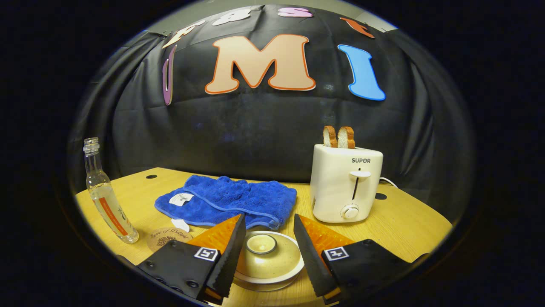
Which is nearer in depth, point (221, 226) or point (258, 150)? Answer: It's point (221, 226).
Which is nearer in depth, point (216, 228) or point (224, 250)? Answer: It's point (224, 250).
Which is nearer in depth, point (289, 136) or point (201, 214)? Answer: It's point (201, 214).
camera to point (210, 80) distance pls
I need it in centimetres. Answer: I'd estimate 38.4 cm.
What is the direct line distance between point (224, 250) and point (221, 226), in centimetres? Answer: Close to 4.5 cm.
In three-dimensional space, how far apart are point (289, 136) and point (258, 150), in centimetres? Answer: Estimated: 11.9 cm.
